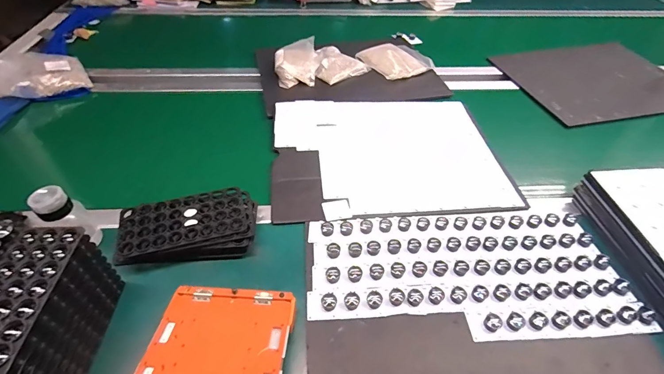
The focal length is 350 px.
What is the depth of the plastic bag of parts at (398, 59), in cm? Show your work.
Edges: (355, 55), (432, 67)
Real span ≈ 22.7 cm
Span in pixels = √((432 − 355)² + (67 − 55)²) = 78 px
Distance from the camera = focal length × real span / span in pixels = 350 × 22.7 / 78 = 101.9 cm
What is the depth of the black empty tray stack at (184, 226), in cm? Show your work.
Edges: (117, 229), (256, 220)
Real span ≈ 23.2 cm
Span in pixels = √((256 − 117)² + (229 − 220)²) = 139 px
Distance from the camera = focal length × real span / span in pixels = 350 × 23.2 / 139 = 58.4 cm
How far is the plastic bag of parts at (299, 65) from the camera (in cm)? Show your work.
Edges: (312, 35), (312, 87)
Real span ≈ 14.1 cm
Span in pixels = 87 − 35 = 52 px
Distance from the camera = focal length × real span / span in pixels = 350 × 14.1 / 52 = 94.9 cm
